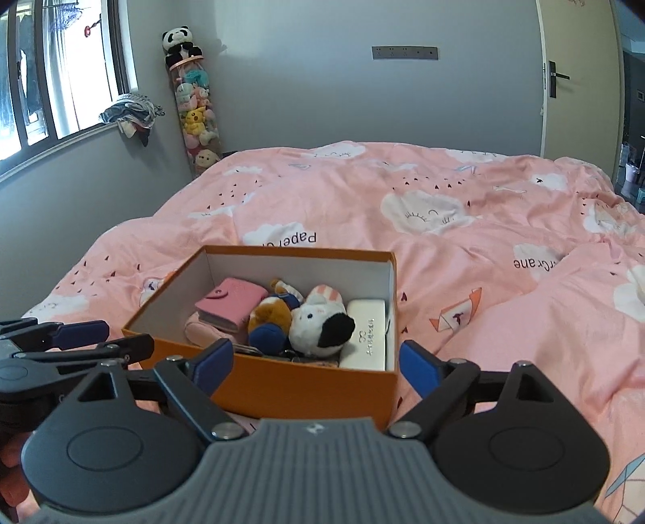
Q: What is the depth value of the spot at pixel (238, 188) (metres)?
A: 0.950 metres or so.
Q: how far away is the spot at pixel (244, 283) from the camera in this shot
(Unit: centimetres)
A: It's 47.2 centimetres away.
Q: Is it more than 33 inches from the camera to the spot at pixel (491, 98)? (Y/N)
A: Y
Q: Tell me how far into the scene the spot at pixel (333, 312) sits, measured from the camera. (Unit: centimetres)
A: 37.7 centimetres or so.
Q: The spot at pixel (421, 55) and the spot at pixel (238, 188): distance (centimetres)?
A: Around 153.3 centimetres.
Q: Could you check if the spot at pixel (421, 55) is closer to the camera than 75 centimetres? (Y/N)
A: N
